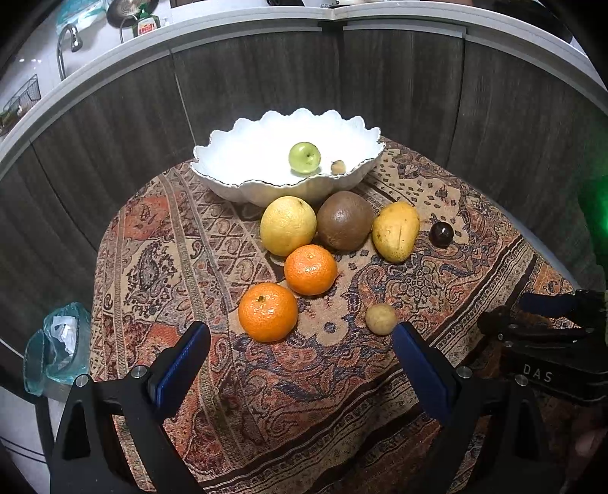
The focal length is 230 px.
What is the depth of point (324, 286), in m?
0.195
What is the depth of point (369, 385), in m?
0.140
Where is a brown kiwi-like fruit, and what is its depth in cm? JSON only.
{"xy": [344, 219], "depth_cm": 21.7}
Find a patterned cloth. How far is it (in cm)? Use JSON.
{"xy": [265, 399], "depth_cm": 15.0}
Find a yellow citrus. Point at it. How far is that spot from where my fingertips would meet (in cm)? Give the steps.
Where the fingertips would meet: at (300, 319), depth ≈ 13.1 cm
Yellow citrus: at (287, 225), depth ≈ 20.7 cm
Forward = object depth − fingertip depth = 20.7 − 13.1 = 7.6 cm
Right of the fingertips ≈ -1.2 cm
Down from the fingertips ≈ -6.3 cm
Distance = √(forward² + right² + down²) = √(7.6² + (-1.2)² + (-6.3)²) = 9.9 cm
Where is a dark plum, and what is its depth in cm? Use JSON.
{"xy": [440, 234], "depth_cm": 22.3}
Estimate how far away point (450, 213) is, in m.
0.262
